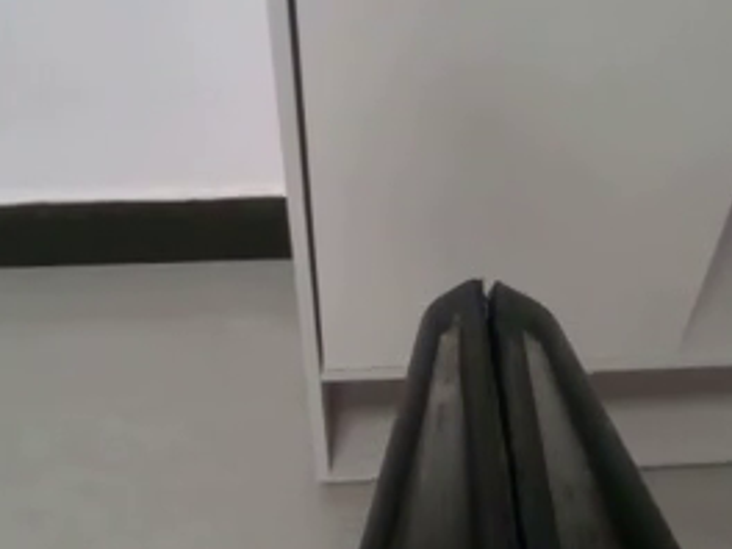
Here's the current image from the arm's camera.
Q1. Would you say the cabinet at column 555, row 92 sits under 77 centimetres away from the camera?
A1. Yes.

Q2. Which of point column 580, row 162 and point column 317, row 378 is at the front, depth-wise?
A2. Point column 580, row 162.

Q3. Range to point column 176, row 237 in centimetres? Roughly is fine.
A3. 80 centimetres.

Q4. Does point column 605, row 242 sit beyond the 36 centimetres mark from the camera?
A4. Yes.

